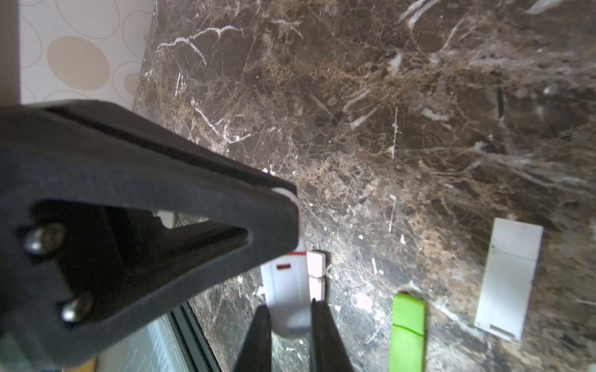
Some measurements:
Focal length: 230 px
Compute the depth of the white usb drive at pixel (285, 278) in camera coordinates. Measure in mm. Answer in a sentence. The white usb drive at pixel (285, 278) sits 91 mm from the camera.
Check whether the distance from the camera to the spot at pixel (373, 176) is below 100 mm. No
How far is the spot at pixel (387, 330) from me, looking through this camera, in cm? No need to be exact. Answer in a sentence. The z-distance from the camera to the spot at pixel (387, 330) is 16 cm.
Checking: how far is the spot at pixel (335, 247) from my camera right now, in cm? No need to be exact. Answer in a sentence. The distance from the camera to the spot at pixel (335, 247) is 19 cm.
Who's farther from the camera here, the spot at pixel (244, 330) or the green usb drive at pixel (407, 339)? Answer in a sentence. Between the spot at pixel (244, 330) and the green usb drive at pixel (407, 339), the greater distance from the camera belongs to the spot at pixel (244, 330).
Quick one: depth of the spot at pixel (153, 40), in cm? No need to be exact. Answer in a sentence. Relative to the camera, the spot at pixel (153, 40) sits at a depth of 48 cm.
